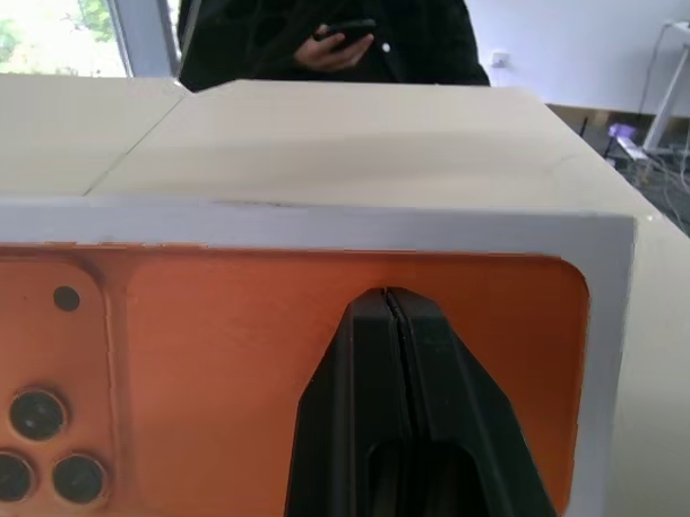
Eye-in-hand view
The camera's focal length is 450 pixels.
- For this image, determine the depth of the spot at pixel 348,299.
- 10.4 centimetres
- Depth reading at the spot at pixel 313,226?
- 10.2 centimetres
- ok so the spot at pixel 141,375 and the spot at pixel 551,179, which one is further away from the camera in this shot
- the spot at pixel 551,179
